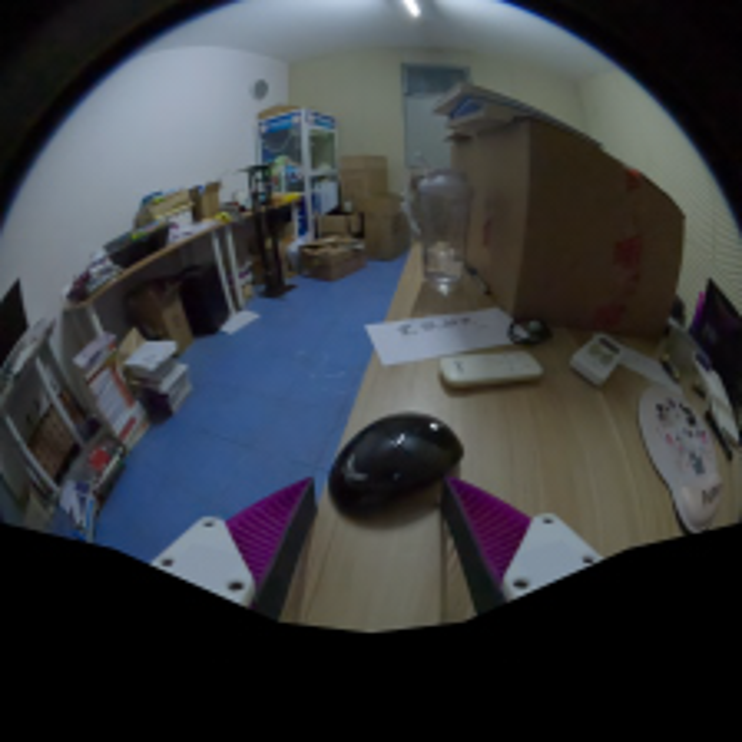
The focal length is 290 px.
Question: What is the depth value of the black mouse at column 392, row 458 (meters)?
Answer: 0.19 meters.

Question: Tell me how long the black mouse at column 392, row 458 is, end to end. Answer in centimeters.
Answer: 10 centimeters.

